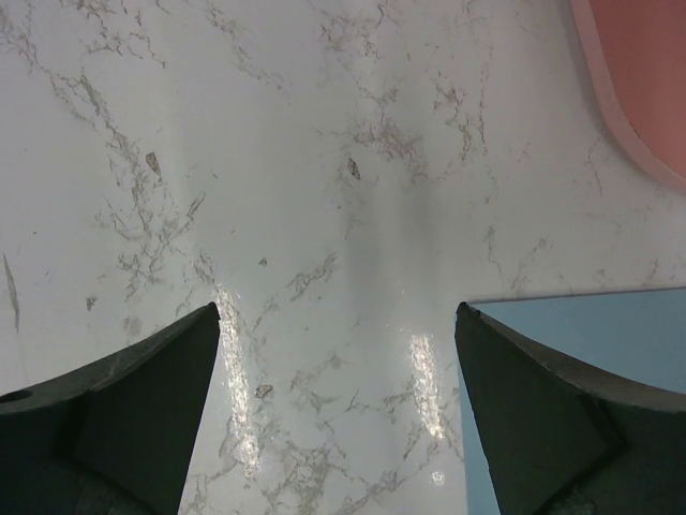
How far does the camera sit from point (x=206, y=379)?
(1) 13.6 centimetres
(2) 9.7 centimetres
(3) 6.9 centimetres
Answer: 1
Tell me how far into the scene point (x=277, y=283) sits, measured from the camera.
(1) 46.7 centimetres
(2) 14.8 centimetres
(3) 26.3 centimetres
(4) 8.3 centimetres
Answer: 3
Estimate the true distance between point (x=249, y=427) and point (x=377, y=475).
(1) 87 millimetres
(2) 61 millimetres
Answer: 1
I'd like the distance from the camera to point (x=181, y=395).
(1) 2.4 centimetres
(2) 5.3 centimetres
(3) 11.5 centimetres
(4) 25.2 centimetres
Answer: 3
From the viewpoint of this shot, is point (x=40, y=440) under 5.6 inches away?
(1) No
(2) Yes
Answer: 2
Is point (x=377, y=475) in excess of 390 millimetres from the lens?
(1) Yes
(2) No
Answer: 2
